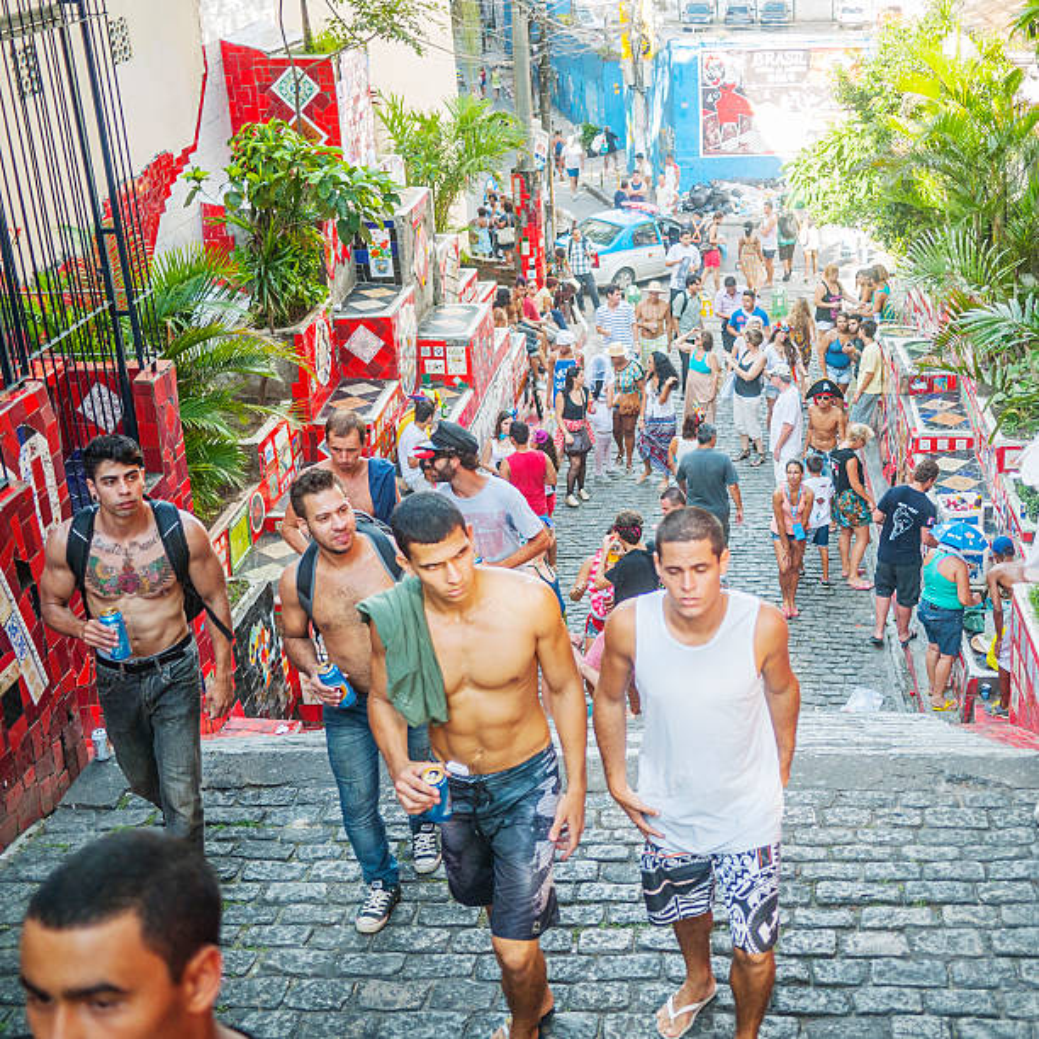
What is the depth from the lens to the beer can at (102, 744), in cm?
652.0
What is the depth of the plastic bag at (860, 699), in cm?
997.7
